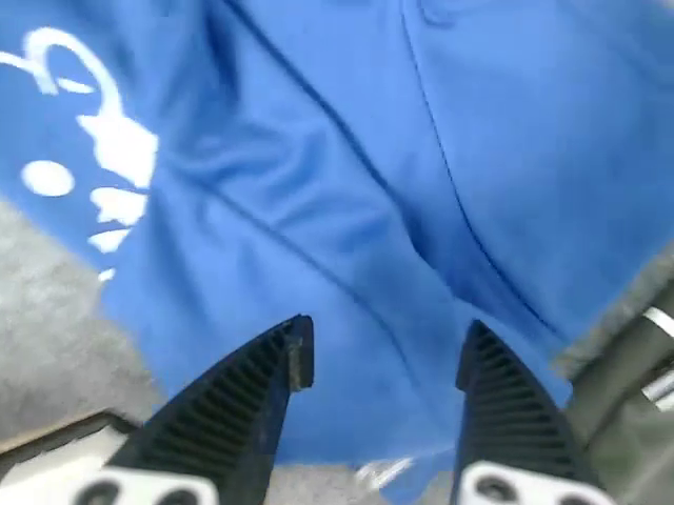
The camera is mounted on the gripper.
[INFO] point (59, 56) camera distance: 14 cm.
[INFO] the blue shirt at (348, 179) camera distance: 16 cm.
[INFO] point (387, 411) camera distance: 19 cm.
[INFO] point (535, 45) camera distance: 15 cm.
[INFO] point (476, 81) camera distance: 15 cm.
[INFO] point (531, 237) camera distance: 17 cm.
